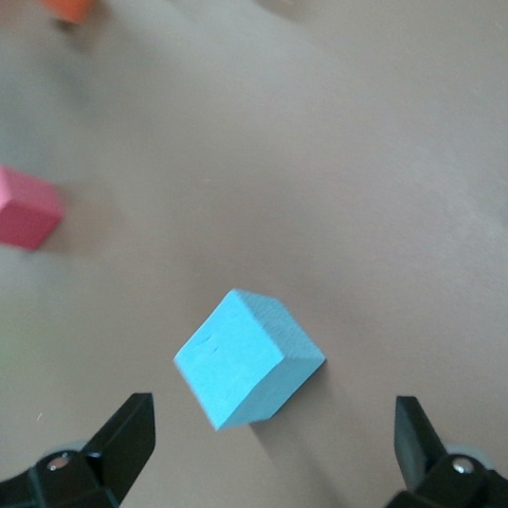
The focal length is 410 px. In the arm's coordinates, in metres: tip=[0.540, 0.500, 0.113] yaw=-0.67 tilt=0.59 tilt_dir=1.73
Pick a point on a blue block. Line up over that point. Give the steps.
Blue block: pixel (250, 357)
Going straight down, the gripper lands at: (369, 390)
Error right in the picture ≈ -0.052 m
Error up in the picture ≈ 0.021 m
Picture right, in the arm's axes = (cos(yaw), sin(yaw)) = (cos(-0.67), sin(-0.67)) = (0.784, -0.621)
Picture up, in the arm's axes = (-sin(yaw), cos(yaw)) = (0.621, 0.784)
Move = error right * picture right + error up * picture up = -0.052 * (0.784, -0.621) + 0.021 * (0.621, 0.784) = (-0.028, 0.049) m
New position = tip + move = (0.540, 0.500) + (-0.028, 0.049) = (0.512, 0.549) m
Length of the move = sqrt((-0.028)^2 + 0.049^2) = 0.056 m
Lined up before moving (within 0.02 m)? 0.056 >= 0.02, so no
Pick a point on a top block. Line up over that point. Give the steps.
Top block: pixel (14, 209)
Going straight down, the gripper lands at: (369, 390)
Error right in the picture ≈ -0.348 m
Error up in the picture ≈ 0.176 m
Picture right, in the arm's axes = (cos(yaw), sin(yaw)) = (cos(-0.67), sin(-0.67)) = (0.784, -0.621)
Picture up, in the arm's axes = (-sin(yaw), cos(yaw)) = (0.621, 0.784)
Move = error right * picture right + error up * picture up = -0.348 * (0.784, -0.621) + 0.176 * (0.621, 0.784) = (-0.164, 0.354) m
New position = tip + move = (0.540, 0.500) + (-0.164, 0.354) = (0.376, 0.854) m
Length of the move = sqrt((-0.164)^2 + 0.354^2) = 0.390 m
Lined up before moving (within 0.02 m)? 0.390 >= 0.02, so no
